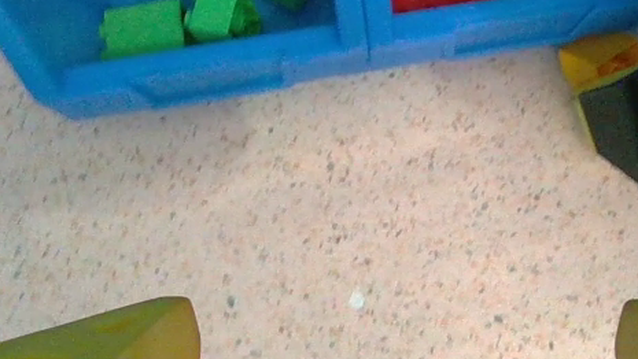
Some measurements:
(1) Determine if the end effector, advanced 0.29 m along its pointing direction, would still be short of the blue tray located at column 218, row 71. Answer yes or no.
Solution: No.
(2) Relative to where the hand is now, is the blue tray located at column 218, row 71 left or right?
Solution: Left.
